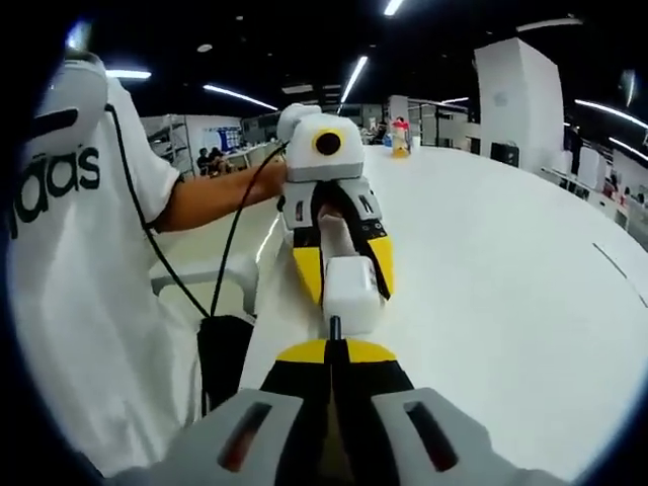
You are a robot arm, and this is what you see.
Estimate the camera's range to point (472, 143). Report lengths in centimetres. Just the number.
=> 285.0
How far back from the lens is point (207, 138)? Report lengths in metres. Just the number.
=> 4.591
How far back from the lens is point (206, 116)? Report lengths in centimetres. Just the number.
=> 432.7
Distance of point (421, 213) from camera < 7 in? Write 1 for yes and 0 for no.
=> 0
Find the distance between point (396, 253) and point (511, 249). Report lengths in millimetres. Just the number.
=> 164
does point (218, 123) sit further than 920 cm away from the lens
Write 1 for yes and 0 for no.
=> 0
